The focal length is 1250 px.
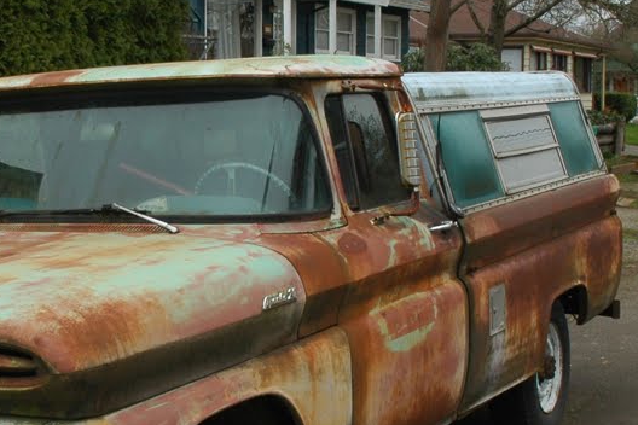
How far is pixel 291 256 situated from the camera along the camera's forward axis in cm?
418

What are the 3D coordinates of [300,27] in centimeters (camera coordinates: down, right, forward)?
(-430, -46, 2915)

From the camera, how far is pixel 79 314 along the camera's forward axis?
10.6 ft

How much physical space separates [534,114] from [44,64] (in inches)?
245

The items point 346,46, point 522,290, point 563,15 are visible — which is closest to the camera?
point 522,290

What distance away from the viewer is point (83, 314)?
127 inches

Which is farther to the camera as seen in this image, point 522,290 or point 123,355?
point 522,290

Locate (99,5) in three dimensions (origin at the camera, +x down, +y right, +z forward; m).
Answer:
(-2.12, -2.24, 12.62)

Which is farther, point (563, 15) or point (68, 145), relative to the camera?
point (563, 15)

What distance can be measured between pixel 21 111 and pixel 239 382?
5.80 ft

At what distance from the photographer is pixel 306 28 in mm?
29264

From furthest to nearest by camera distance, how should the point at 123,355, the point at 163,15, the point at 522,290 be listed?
the point at 163,15
the point at 522,290
the point at 123,355

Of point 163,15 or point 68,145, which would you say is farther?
point 163,15

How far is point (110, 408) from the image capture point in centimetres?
326

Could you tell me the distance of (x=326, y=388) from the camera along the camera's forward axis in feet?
13.9

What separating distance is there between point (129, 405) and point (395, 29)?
31.9 metres

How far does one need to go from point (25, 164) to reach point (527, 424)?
3142 millimetres

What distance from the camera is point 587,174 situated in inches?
294

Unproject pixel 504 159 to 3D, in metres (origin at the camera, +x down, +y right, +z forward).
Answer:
(-0.26, 0.91, 6.35)

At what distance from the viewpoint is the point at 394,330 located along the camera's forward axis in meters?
4.77

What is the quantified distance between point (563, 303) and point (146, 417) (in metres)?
4.31

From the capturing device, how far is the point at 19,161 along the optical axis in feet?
16.0

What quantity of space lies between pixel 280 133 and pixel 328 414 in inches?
41.9
